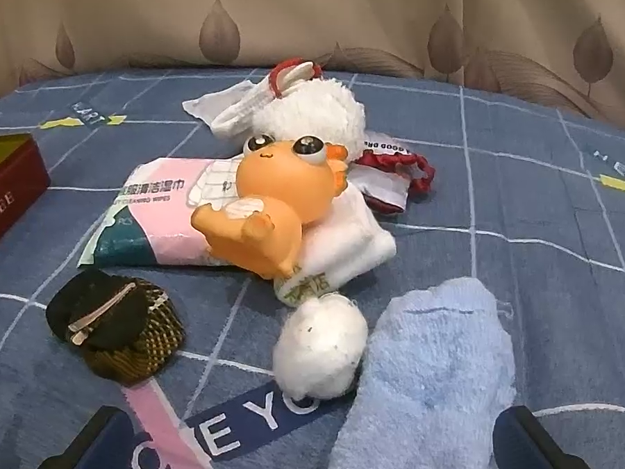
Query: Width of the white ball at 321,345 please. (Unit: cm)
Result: 3.5 centimetres
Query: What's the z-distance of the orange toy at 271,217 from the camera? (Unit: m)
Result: 0.185 metres
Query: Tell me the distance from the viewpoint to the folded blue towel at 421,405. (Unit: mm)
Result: 154 millimetres
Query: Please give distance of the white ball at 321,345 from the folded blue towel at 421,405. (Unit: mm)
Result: 44 millimetres
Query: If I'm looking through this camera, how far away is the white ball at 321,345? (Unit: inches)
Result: 6.3 inches
